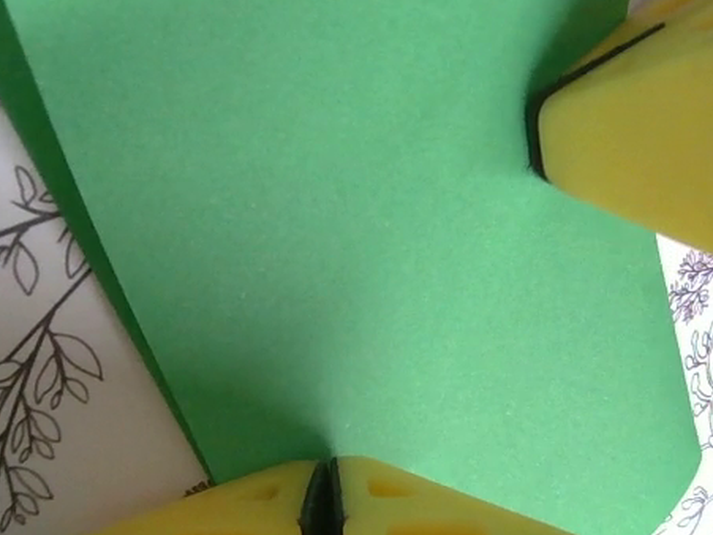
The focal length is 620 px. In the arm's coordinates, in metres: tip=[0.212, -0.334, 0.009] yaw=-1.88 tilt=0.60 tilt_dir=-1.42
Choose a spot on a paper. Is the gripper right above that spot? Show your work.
Paper: pixel (318, 163)
Going straight down, the gripper lands at: (319, 484)
Error right in the image ≈ -0.001 m
Error up in the image ≈ 0.049 m
Image right, in the arm's axes = (cos(yaw), sin(yaw)) = (cos(-1.88), sin(-1.88)) = (-0.304, -0.953)
Image up, in the arm's axes = (-sin(yaw), cos(yaw)) = (0.953, -0.304)
Move = error right × image right + error up × image up = -0.001 × (-0.304, -0.953) + 0.049 × (0.953, -0.304) = (0.047, -0.014) m
Goal = tip + move = (0.212, -0.334) + (0.047, -0.014) = (0.259, -0.348) m
Distance to move = √(0.047² + (-0.014)²) = 0.049 m
Lined up (within 0.02 m)? 0.049 ≥ 0.02, so no
